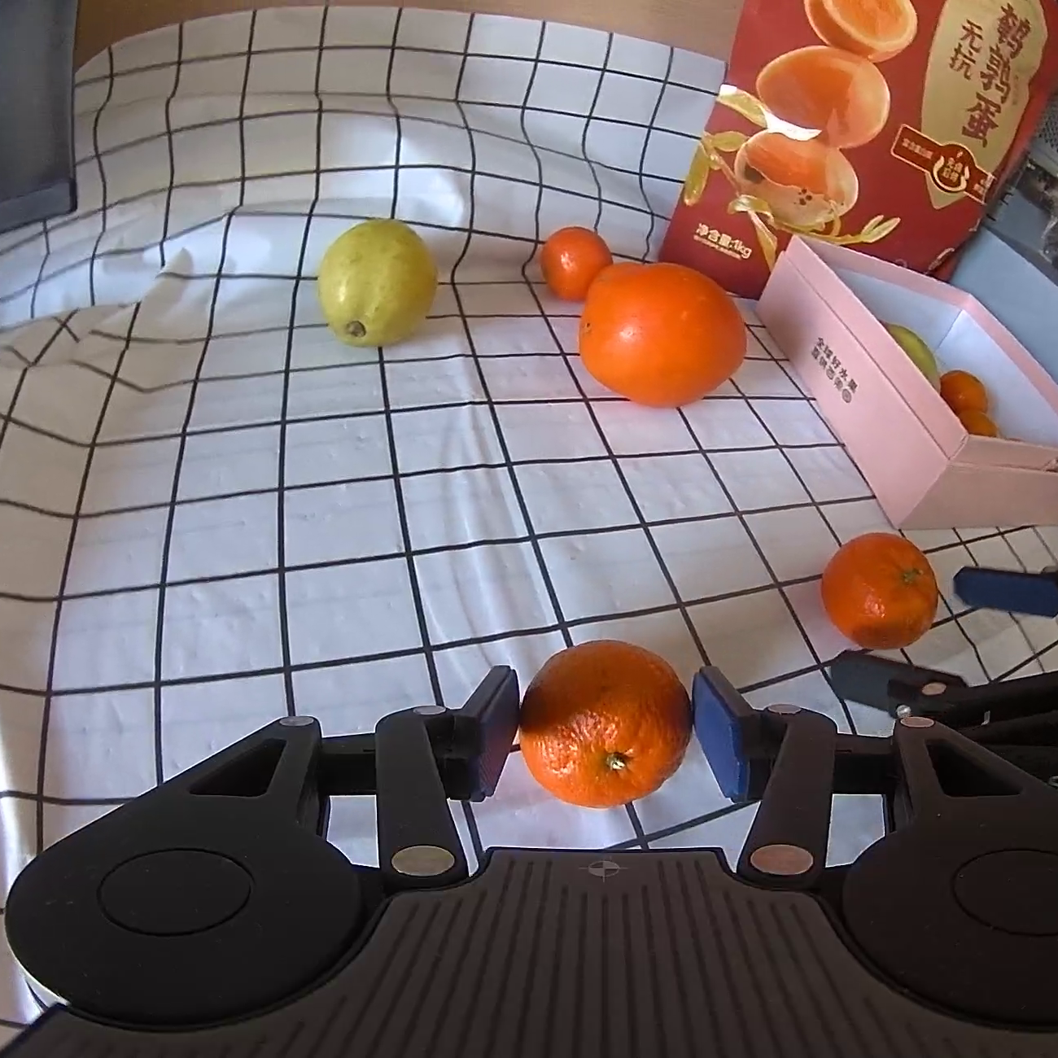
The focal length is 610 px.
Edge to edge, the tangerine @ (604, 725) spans 0.039 m.
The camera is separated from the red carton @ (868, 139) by 0.309 m.
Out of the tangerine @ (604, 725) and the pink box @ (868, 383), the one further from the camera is the pink box.
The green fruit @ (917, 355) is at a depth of 0.298 m.
